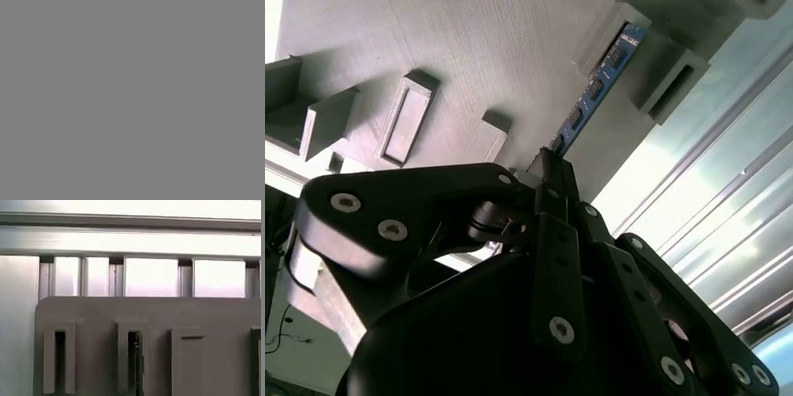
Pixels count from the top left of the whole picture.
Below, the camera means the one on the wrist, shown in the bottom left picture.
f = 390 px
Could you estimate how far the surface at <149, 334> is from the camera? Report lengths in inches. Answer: It's roughly 8.3 in from the lens.
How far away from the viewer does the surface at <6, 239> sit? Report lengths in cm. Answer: The camera is 21.7 cm from the surface at <6, 239>.
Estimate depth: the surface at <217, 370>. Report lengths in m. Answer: Looks like 0.213 m.
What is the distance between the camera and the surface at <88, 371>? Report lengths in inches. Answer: It's about 8.2 in away.
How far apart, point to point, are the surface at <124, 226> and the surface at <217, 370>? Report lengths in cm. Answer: approx 9.7 cm
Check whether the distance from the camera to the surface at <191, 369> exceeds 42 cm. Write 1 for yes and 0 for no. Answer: 0
